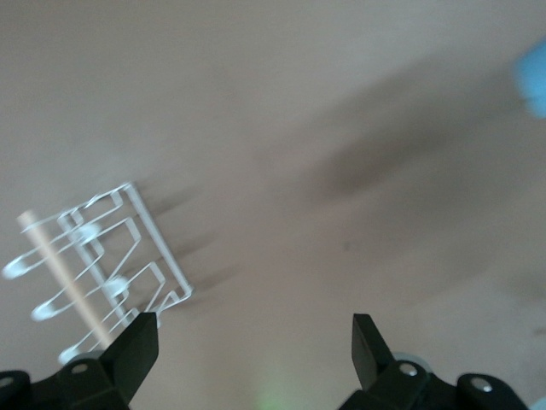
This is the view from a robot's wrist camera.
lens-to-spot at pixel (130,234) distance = 58 cm
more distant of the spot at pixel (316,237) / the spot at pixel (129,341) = the spot at pixel (316,237)
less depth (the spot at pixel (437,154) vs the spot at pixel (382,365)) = the spot at pixel (382,365)
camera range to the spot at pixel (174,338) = 63 cm
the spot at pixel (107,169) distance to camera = 56 cm
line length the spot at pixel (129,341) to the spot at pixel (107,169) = 50 cm
